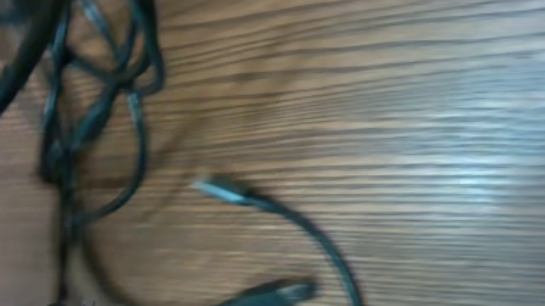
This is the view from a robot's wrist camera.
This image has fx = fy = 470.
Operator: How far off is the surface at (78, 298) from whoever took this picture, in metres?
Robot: 0.293
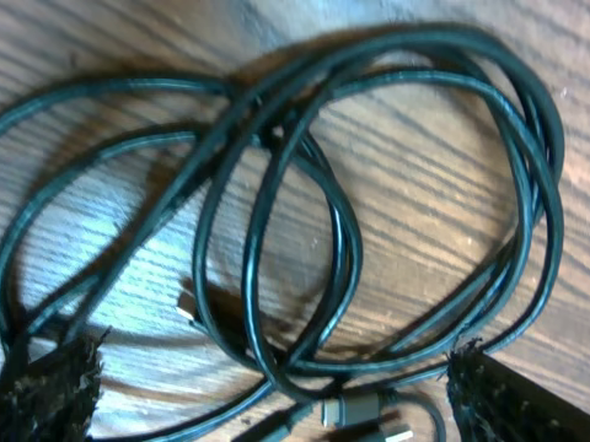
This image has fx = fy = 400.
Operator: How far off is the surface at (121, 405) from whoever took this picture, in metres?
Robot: 0.157
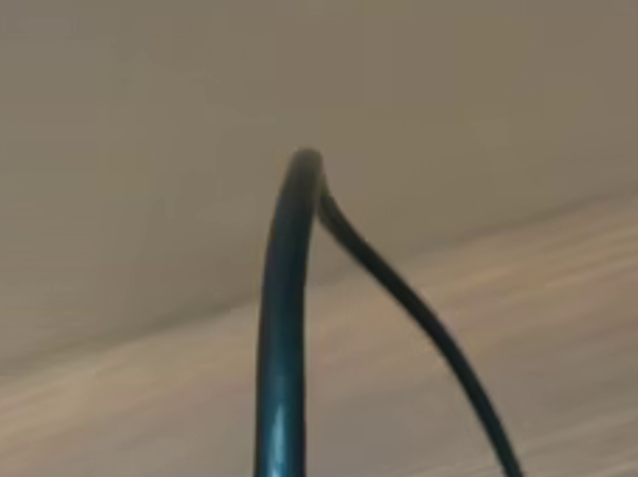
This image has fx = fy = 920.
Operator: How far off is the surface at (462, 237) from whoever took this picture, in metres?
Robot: 0.543
